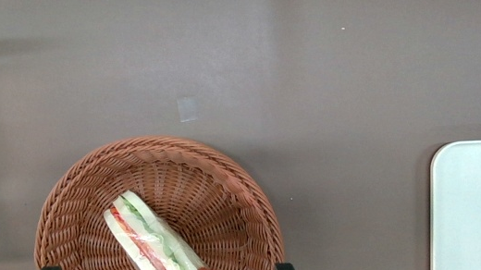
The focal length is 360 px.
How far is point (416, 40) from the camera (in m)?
0.441
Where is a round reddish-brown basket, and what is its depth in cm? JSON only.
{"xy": [236, 189], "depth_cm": 43.2}
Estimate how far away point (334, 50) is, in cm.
44.7
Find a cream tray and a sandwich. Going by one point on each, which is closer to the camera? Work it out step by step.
Cream tray: at (460, 235), depth: about 45.5 cm
Sandwich: at (157, 249), depth: about 38.3 cm
Compare the depths: 38.3 < 45.5
Closer to the camera: sandwich
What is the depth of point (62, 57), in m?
0.467
